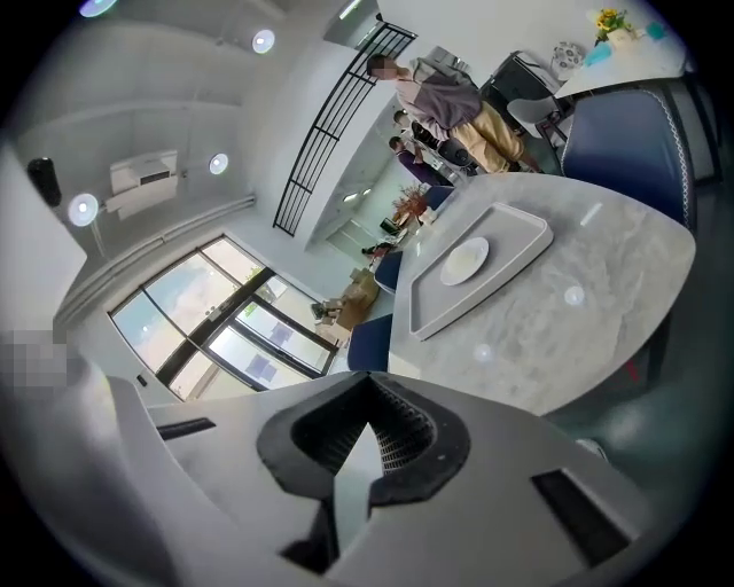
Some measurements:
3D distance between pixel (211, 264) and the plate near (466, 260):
16.1 feet
